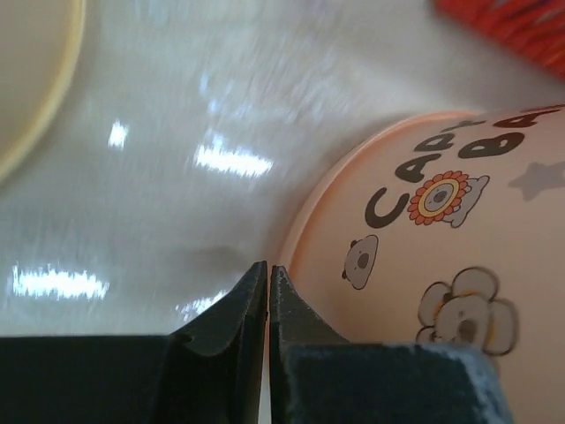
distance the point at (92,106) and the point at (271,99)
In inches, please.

3.5 inches

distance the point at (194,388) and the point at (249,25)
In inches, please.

7.2 inches

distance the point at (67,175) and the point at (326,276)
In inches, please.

5.2 inches

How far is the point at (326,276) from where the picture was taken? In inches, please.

6.5 inches

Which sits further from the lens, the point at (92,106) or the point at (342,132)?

The point at (342,132)

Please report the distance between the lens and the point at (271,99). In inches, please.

7.5 inches

